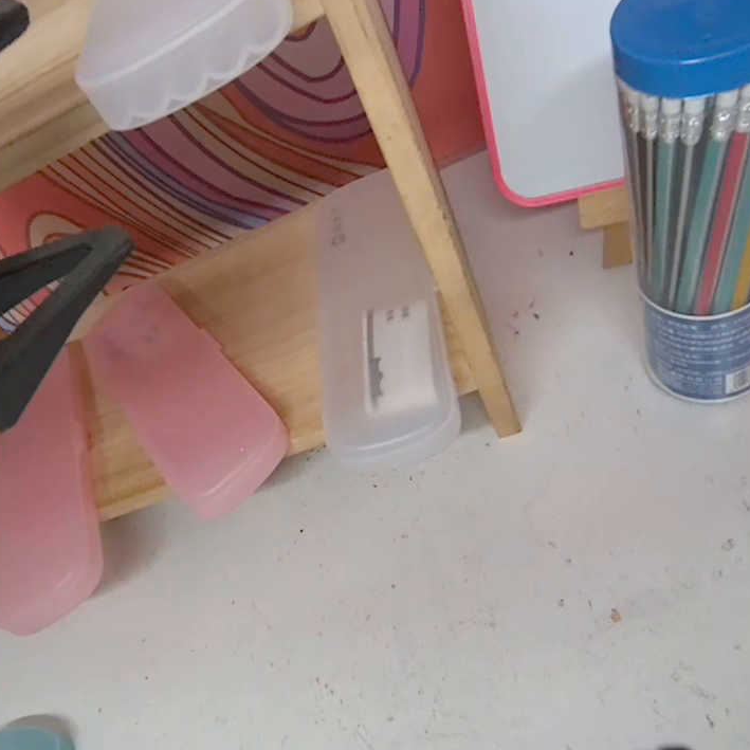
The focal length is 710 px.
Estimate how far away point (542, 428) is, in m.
0.44
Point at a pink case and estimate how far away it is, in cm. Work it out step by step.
Location: (209, 432)
Opposite edges: (138, 436), (227, 359)
Size in pixels = sqrt((227 - 138)^2 + (436 - 359)^2) = 118 px
True size: about 7.5 cm
Depth = focal length * true size / size in pixels = 710 * 7.5 / 118 = 45.1 cm
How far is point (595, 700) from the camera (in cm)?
34.3
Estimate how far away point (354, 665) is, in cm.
40.5
